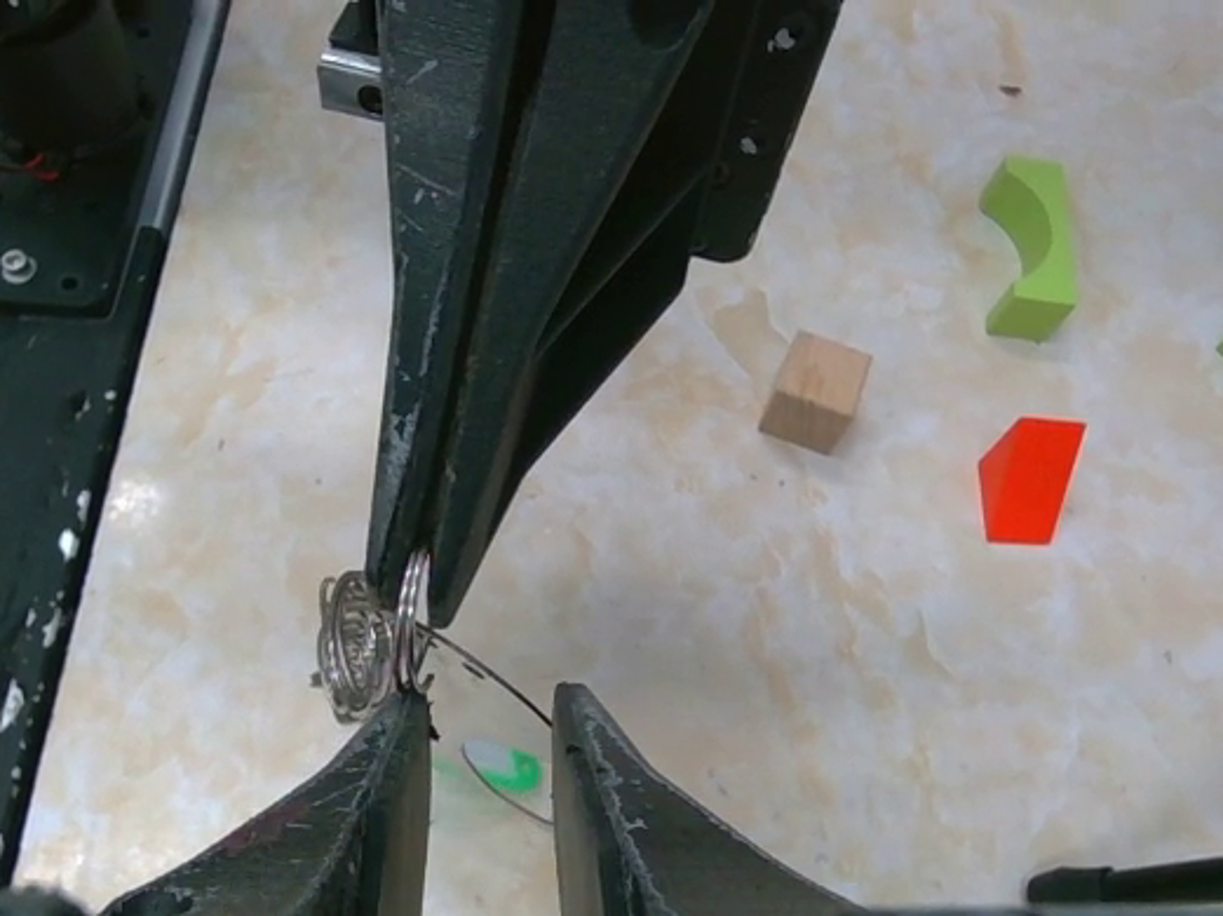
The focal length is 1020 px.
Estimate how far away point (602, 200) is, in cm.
11.9
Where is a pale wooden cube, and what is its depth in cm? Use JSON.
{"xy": [818, 388], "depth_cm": 37.5}
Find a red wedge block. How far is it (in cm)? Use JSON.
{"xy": [1029, 475], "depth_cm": 37.6}
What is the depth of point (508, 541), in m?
0.38
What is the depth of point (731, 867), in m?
0.08
